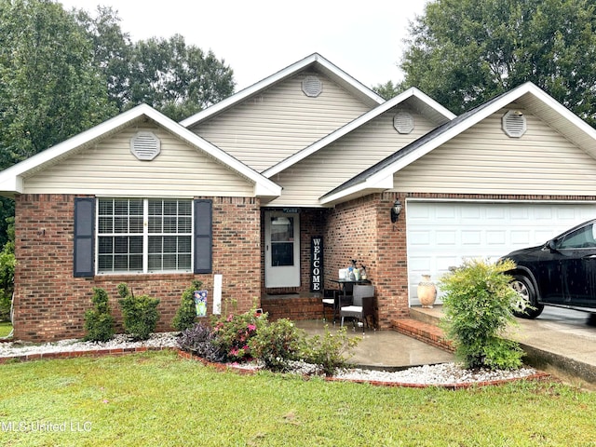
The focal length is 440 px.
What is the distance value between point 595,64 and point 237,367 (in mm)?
24678

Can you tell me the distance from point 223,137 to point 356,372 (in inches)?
341

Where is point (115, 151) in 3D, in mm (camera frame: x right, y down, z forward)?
(-3598, -1419, 8672)

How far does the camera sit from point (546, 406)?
4633mm

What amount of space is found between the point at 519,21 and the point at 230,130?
2043 cm

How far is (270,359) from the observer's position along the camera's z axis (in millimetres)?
6172

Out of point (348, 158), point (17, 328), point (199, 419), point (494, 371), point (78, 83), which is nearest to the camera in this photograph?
point (199, 419)

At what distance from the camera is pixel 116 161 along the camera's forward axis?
8.66 meters

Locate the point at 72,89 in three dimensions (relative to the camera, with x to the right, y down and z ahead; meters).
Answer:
(-11.69, -6.92, 22.83)

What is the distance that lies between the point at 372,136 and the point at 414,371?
7537 mm

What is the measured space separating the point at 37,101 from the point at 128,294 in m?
18.5

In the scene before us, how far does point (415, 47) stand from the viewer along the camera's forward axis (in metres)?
28.7

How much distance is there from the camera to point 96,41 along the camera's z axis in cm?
3512

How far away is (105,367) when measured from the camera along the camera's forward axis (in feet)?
21.2

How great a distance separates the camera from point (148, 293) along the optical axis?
28.6 ft

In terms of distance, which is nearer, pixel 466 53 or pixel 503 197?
pixel 503 197

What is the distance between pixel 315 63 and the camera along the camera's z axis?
13195mm

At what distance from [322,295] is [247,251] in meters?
3.50

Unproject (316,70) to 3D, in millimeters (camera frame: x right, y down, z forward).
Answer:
(555, -4684, 13484)

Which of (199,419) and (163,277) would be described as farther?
(163,277)

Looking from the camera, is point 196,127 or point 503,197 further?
point 196,127

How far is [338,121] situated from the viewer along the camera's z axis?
13.5 metres

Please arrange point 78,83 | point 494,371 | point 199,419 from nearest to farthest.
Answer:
1. point 199,419
2. point 494,371
3. point 78,83
